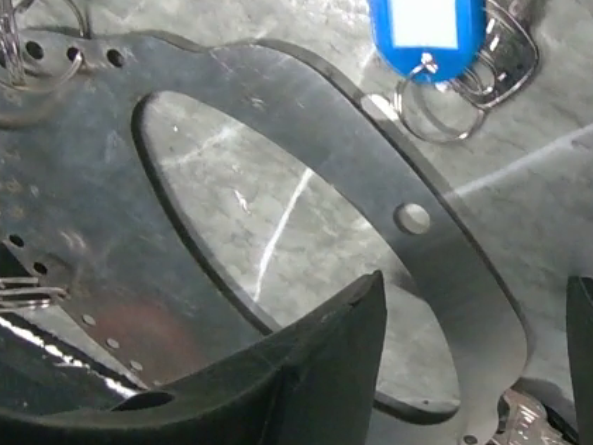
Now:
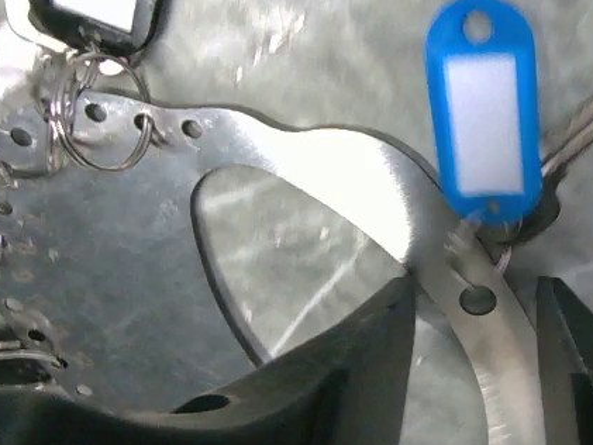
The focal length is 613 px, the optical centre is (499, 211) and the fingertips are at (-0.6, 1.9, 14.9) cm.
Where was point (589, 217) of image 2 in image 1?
[576, 68]
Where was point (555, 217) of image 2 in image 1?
[535, 71]
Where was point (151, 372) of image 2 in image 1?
[137, 302]
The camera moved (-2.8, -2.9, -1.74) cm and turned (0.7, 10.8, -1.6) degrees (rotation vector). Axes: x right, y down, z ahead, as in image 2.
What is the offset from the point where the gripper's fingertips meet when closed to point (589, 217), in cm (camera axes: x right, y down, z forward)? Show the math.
In image 1: (576, 68)
Lens distortion: small
Corrected for the turn = (576, 68) rotated by (-0.7, -10.8, 1.6) degrees = (464, 77)
Disparity in y = 77 - 217 = -140 px
Pixels from centre = 77 - 211 = -134 px
Depth = (focal length * move down - pixels from centre * move ahead) / disparity = (613 * (-2.9) - (-134) * (-1.74)) / (-140) = (-1777.7 - 233.16) / (-140) = -2010.86 / (-140) = 14.4 cm
Right of the camera = (x - centre x) * depth / focal length = (589 - 499) * 14.4 / 613 = 2.1 cm
Down from the camera = (y - centre y) * depth / focal length = (217 - 211) * 14.4 / 613 = 0.1 cm
From the fingertips = (right, down, depth) - fingertips = (2.1, 0.1, 14.4) - (-0.6, 1.9, 14.9) = (2.7, -1.8, -0.5) cm
Would the fingertips close on that exact spot? maybe
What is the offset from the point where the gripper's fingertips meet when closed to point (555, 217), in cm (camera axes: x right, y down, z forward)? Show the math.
In image 1: (535, 71)
Lens distortion: small
Corrected for the turn = (535, 71) rotated by (-0.7, -10.8, 1.6) degrees = (423, 77)
Disparity in y = 77 - 217 = -140 px
Pixels from centre = 77 - 211 = -134 px
Depth = (focal length * move down - pixels from centre * move ahead) / disparity = (613 * (-2.9) - (-134) * (-1.74)) / (-140) = (-1777.7 - 233.16) / (-140) = -2010.86 / (-140) = 14.4 cm
Right of the camera = (x - centre x) * depth / focal length = (555 - 499) * 14.4 / 613 = 1.3 cm
Down from the camera = (y - centre y) * depth / focal length = (217 - 211) * 14.4 / 613 = 0.1 cm
From the fingertips = (right, down, depth) - fingertips = (1.3, 0.1, 14.4) - (-0.6, 1.9, 14.9) = (1.9, -1.8, -0.5) cm
Would the fingertips close on that exact spot? maybe
